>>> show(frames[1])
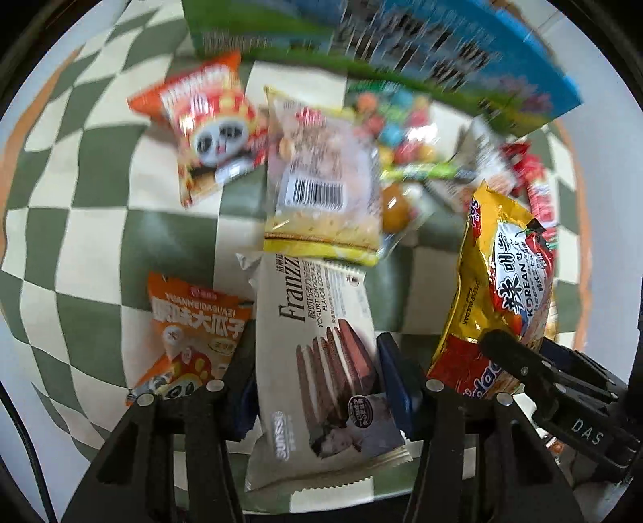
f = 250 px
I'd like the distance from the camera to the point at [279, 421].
I'd say 6.7 centimetres.
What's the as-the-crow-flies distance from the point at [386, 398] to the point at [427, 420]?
It comes to 2.3 centimetres.
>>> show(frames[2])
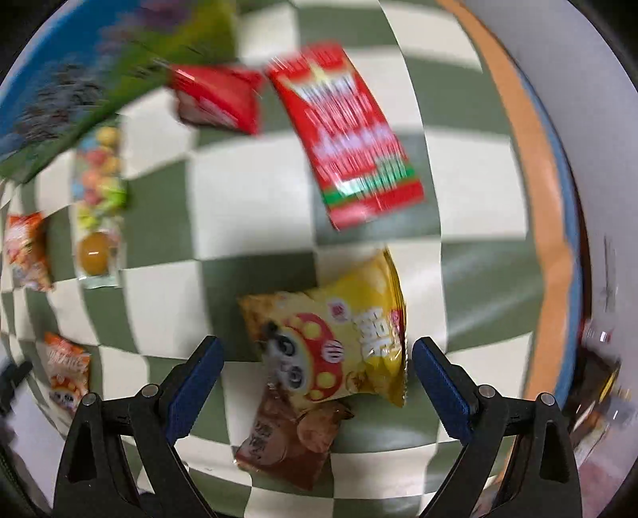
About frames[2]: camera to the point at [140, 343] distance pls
Roughly 16.2 centimetres.
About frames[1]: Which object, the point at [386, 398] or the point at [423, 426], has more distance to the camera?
That would be the point at [386, 398].
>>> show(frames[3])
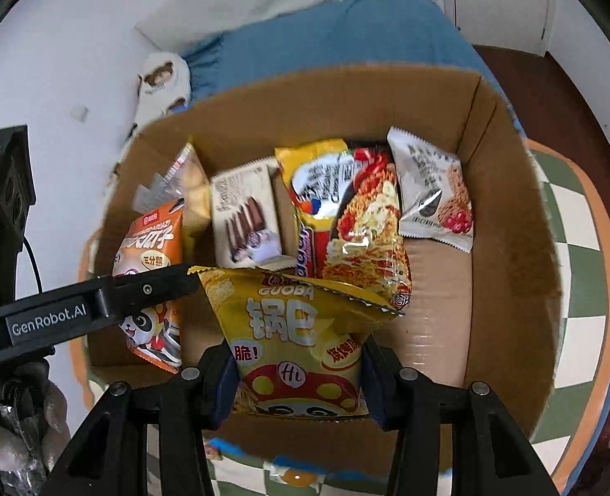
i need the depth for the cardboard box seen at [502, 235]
The cardboard box seen at [502, 235] sits about 15.8 centimetres away.
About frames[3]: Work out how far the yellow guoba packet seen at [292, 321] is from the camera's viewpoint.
About 9.3 centimetres from the camera.
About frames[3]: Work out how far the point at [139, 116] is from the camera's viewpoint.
About 111.6 centimetres.
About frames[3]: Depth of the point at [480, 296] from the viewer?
About 18.9 centimetres.
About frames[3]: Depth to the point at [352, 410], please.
That's 9.5 centimetres.
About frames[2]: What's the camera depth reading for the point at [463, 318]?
Close to 13.7 centimetres.
